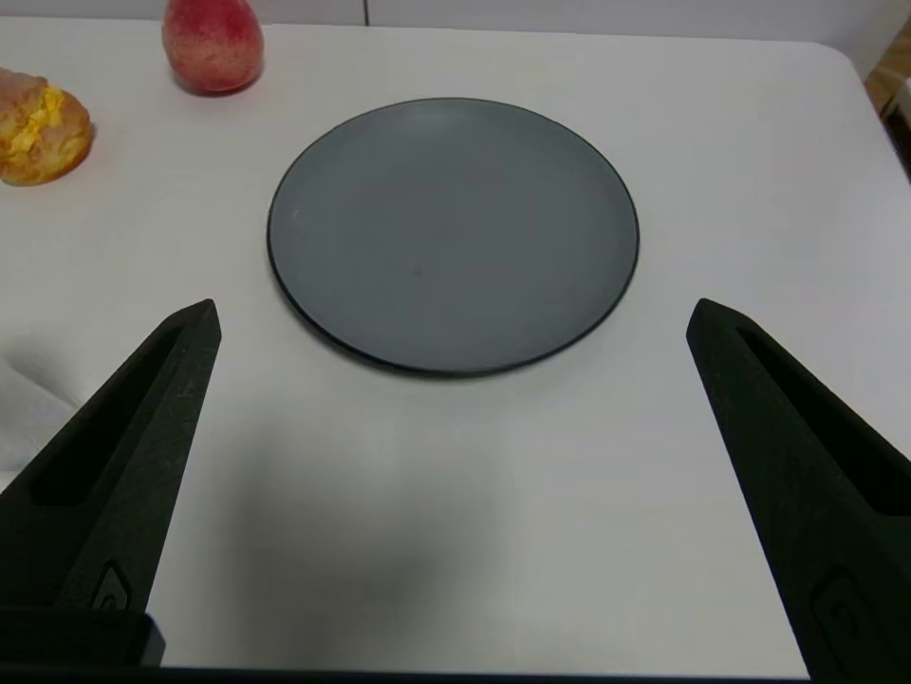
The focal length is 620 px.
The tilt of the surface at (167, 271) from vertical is 90°.
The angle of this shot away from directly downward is 34°.
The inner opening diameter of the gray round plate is 21 cm.
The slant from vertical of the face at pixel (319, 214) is 72°.
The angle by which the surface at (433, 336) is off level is 8°.
